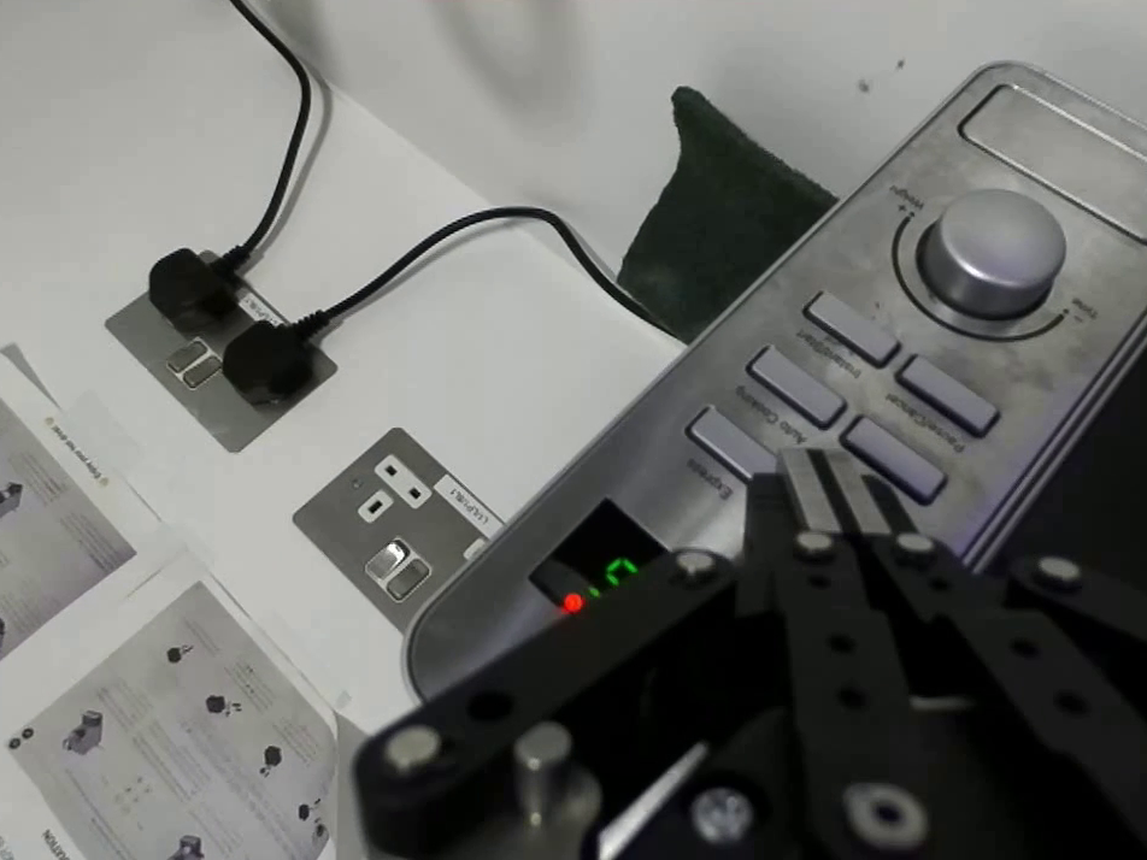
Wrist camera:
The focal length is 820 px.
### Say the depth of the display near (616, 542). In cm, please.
17

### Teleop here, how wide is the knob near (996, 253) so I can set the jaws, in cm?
3

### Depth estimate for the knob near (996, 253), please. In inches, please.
8

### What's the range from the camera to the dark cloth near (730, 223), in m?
0.39

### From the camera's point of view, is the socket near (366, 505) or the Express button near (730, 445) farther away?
socket

